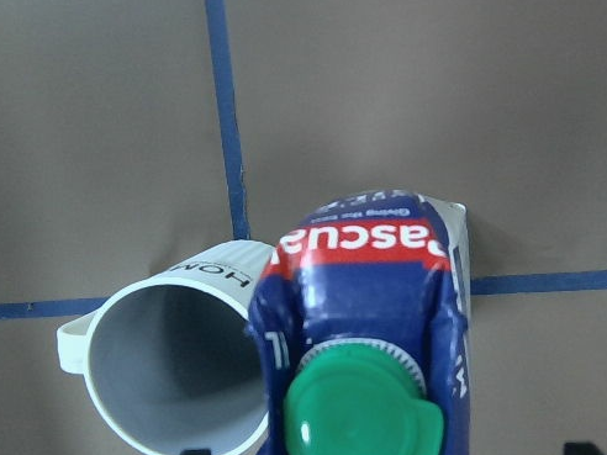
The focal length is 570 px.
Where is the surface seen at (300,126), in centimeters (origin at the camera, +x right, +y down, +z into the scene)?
(-0.1, -5.3, 30.4)

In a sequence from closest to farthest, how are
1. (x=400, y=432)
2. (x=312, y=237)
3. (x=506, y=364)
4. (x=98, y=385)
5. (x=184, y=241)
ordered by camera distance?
(x=400, y=432) < (x=312, y=237) < (x=98, y=385) < (x=506, y=364) < (x=184, y=241)

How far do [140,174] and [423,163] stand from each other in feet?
0.51

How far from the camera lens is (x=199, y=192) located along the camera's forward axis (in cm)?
32.3

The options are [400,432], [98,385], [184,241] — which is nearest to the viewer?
[400,432]

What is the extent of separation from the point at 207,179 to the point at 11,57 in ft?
0.42

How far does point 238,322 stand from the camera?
326 mm

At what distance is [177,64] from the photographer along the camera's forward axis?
0.31 m

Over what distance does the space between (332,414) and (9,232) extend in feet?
0.97

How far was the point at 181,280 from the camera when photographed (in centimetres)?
23.0

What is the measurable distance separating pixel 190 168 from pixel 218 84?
0.157ft

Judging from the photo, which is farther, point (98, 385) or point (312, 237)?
point (98, 385)

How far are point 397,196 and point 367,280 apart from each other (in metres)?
0.03

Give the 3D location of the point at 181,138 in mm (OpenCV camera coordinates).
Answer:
(-66, -48, 319)

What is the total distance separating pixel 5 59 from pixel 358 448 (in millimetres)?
311

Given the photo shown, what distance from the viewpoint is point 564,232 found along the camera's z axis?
0.28 metres

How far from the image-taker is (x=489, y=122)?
28.3 centimetres

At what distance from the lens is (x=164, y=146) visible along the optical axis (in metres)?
0.32

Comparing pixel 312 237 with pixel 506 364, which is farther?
pixel 506 364

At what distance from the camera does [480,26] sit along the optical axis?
27.7cm

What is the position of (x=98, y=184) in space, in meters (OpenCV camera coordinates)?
(-0.116, -0.024, 0.334)

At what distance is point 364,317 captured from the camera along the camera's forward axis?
5.07 inches

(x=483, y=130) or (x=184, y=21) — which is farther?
(x=184, y=21)
